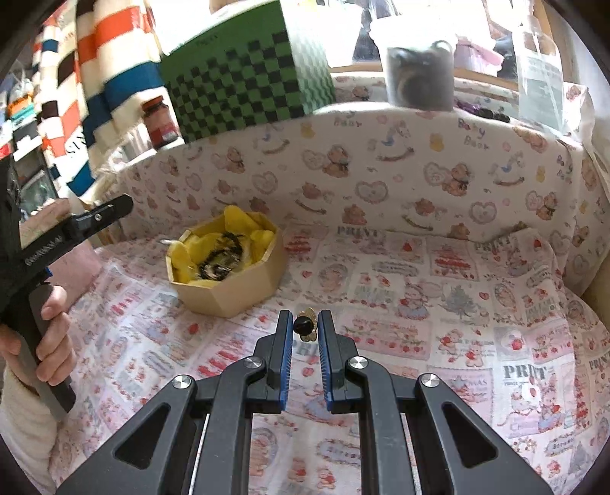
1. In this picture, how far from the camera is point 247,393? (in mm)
65
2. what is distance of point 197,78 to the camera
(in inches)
7.1
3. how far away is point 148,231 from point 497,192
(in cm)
65.2
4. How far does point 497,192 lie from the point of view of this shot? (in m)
0.181
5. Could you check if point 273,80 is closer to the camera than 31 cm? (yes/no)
yes
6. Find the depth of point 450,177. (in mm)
198
